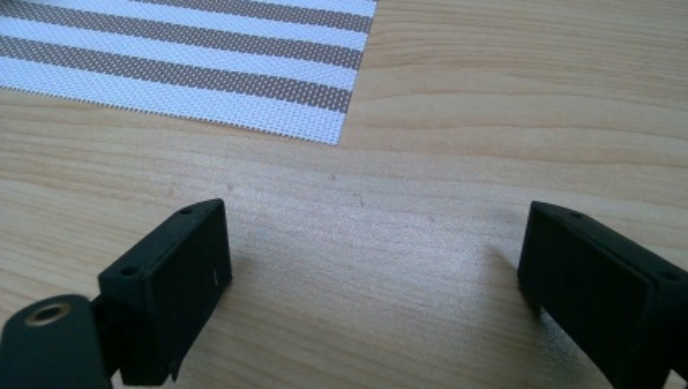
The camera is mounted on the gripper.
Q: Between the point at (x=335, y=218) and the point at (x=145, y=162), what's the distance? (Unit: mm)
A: 68 mm
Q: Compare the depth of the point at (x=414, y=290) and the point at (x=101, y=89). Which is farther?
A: The point at (x=101, y=89)
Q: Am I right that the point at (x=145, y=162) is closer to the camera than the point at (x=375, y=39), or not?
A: Yep
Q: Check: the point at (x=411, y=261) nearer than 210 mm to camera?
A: Yep
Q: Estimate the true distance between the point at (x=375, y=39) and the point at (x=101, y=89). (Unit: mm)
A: 110 mm
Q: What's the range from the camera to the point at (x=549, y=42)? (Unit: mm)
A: 148 mm
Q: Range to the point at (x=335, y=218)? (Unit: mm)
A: 110 mm
